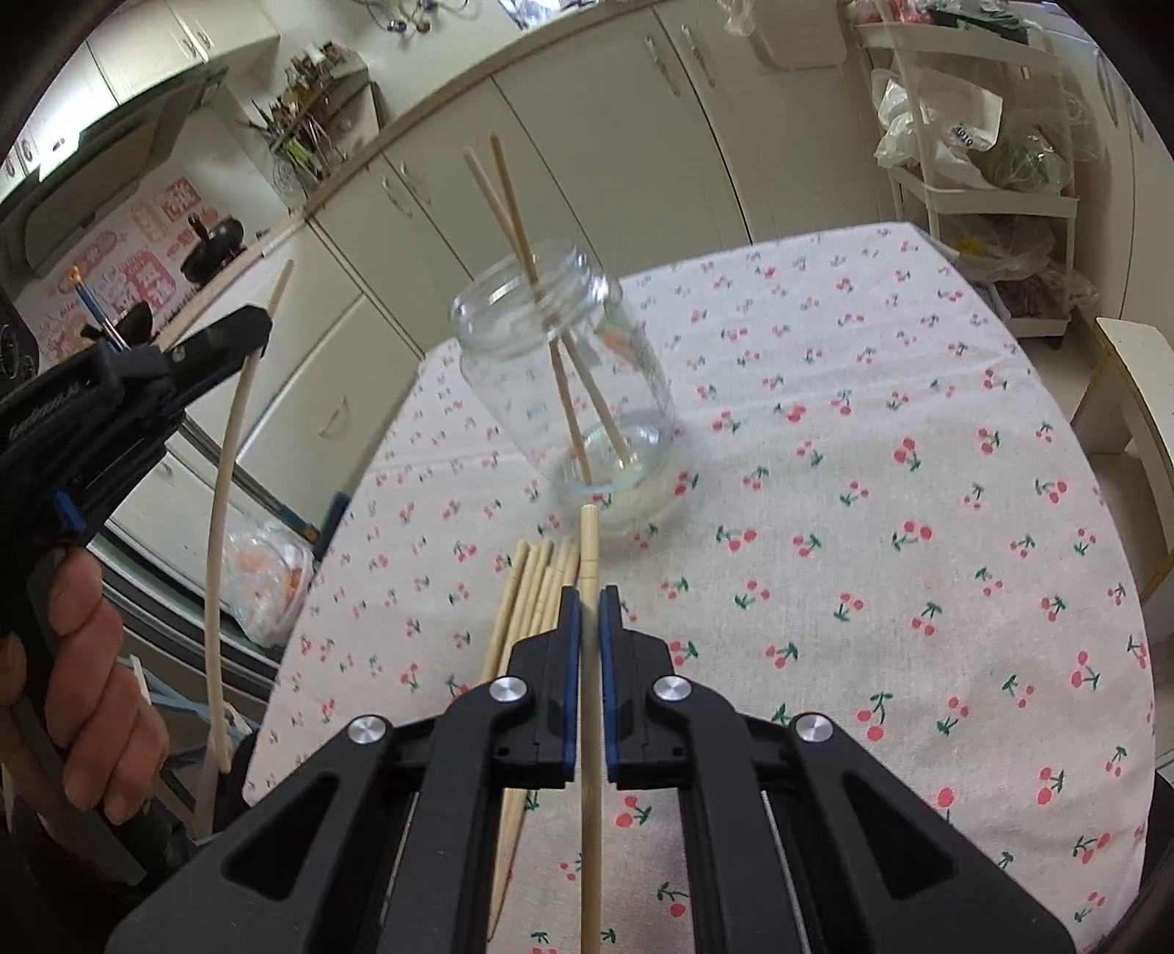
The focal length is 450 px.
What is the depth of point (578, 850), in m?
0.134
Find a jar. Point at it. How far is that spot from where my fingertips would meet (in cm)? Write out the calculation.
Where the fingertips would meet: at (594, 616), depth: about 12.9 cm
Jar: at (507, 326), depth: about 17.0 cm
Forward = object depth - fingertip depth = 17.0 - 12.9 = 4.1 cm
Right of the fingertips: about -3.4 cm
Down from the fingertips: about -10.3 cm
Total distance = sqrt(forward^2 + right^2 + down^2) = sqrt(4.1^2 + (-3.4)^2 + (-10.3)^2) = 11.6 cm
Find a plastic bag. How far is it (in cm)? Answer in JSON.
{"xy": [266, 561], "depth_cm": 61.0}
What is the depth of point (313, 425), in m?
1.093
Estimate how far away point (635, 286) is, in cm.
37.0
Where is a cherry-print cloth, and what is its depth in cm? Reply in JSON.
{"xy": [882, 538], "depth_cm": 15.9}
